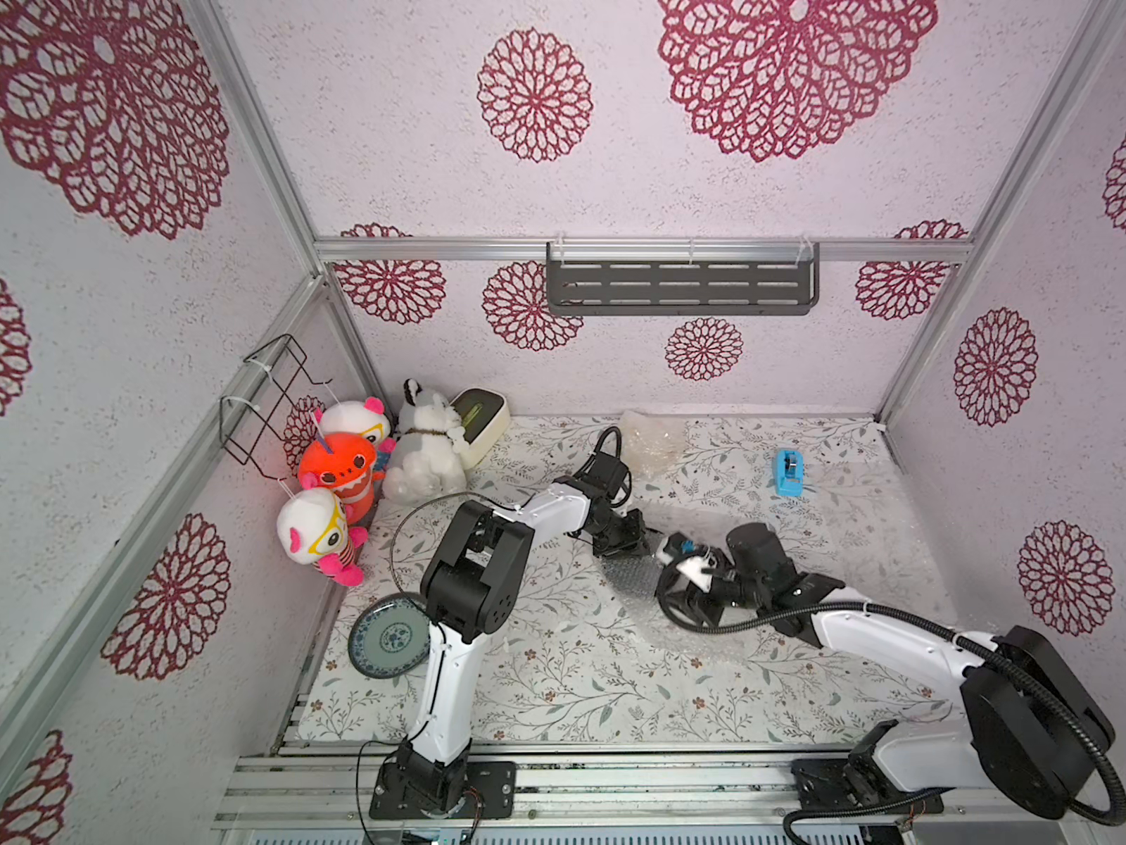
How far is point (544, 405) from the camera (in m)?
1.266
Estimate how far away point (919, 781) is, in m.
0.621
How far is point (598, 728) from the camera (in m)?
0.815
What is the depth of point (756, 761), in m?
0.789
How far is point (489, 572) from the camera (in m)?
0.570
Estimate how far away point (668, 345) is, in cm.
114.6
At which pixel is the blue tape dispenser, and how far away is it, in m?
(790, 466), 1.104 m
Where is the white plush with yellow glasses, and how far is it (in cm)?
(314, 529), 81.9 cm
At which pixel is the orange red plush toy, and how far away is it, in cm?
(340, 464), 90.7 cm
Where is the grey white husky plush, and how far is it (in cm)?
(427, 464), 100.3 cm
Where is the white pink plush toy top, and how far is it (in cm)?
(368, 417), 96.0 cm
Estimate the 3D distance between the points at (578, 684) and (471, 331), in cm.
72.5
